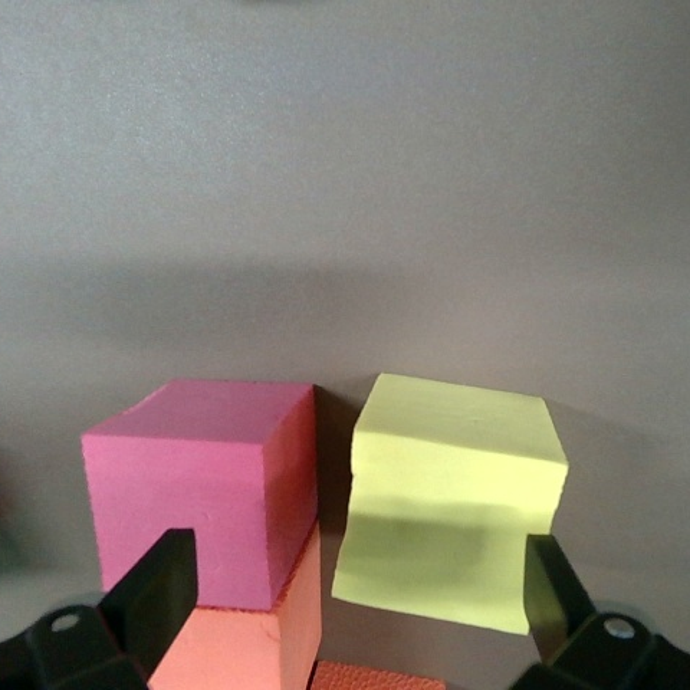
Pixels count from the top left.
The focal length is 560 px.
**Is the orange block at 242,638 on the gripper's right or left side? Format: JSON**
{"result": "left"}

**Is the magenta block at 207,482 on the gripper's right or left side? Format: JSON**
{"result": "left"}

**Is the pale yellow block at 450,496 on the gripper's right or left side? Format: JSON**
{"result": "right"}

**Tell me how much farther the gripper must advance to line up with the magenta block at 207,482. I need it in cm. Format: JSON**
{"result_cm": 0.7}

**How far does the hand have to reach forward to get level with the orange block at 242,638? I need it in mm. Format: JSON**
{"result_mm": 16}

